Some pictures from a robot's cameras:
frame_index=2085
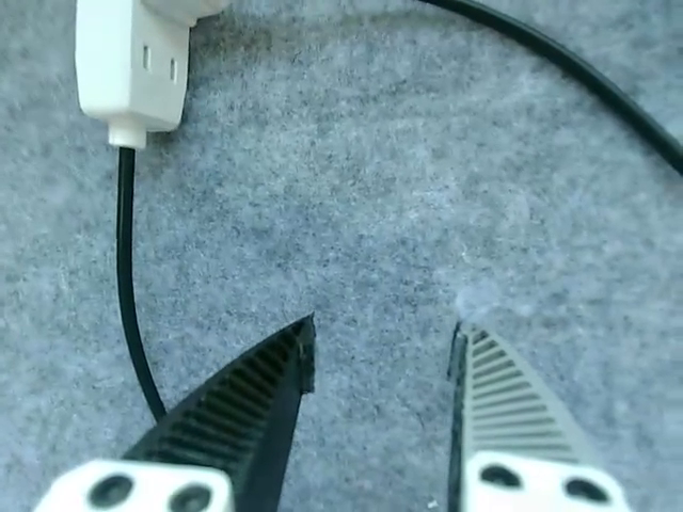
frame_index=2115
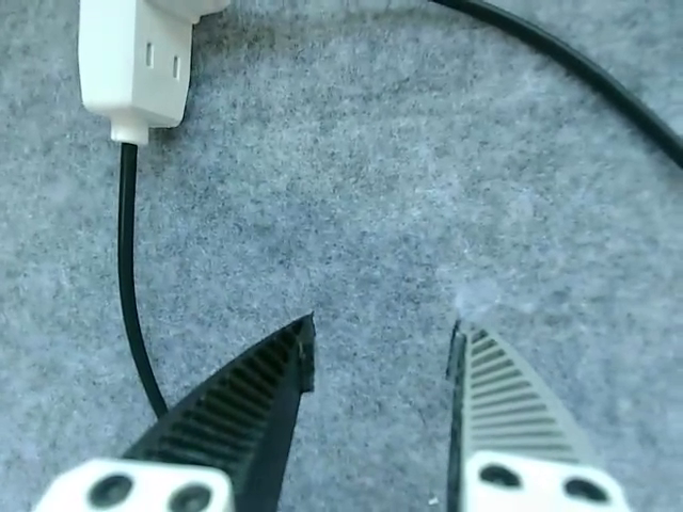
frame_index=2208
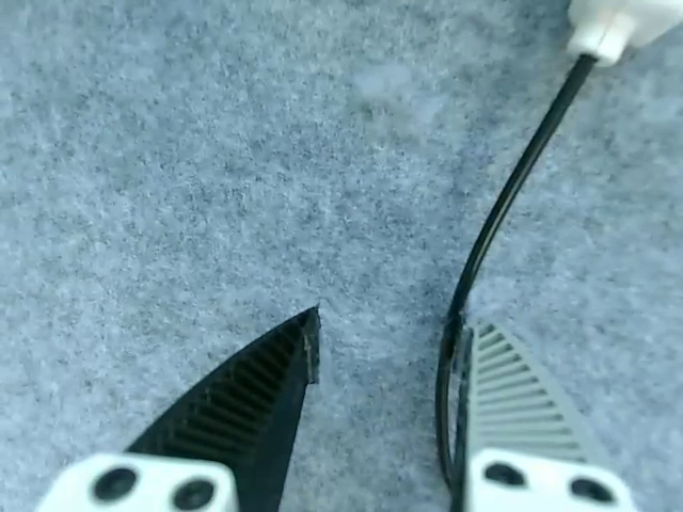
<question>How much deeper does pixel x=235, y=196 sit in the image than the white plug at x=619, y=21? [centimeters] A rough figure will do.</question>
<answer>4 centimetres.</answer>
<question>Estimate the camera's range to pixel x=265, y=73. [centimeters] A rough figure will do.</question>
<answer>13 centimetres.</answer>
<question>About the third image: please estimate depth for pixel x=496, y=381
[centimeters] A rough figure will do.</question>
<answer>10 centimetres.</answer>
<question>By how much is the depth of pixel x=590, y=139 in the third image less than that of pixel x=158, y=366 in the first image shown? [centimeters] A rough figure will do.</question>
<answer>6 centimetres.</answer>
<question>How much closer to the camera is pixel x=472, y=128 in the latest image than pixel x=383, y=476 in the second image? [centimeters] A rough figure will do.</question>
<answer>3 centimetres.</answer>
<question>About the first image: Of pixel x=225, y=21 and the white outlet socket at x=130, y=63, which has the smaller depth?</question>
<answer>The white outlet socket at x=130, y=63.</answer>
